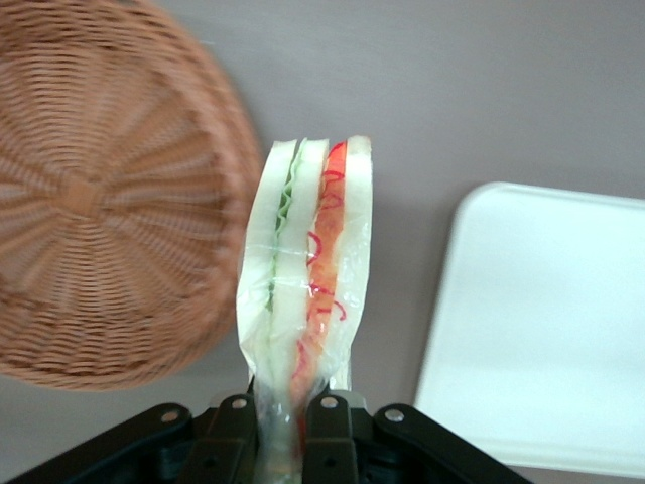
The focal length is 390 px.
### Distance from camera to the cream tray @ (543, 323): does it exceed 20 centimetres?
Yes.

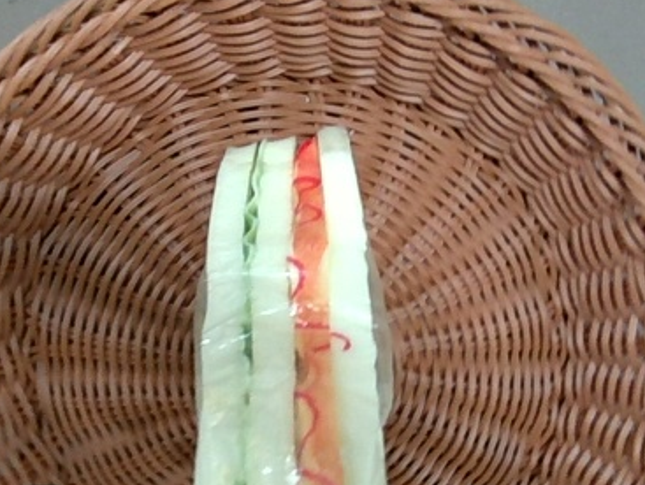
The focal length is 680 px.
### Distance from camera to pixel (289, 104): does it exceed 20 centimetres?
Yes.

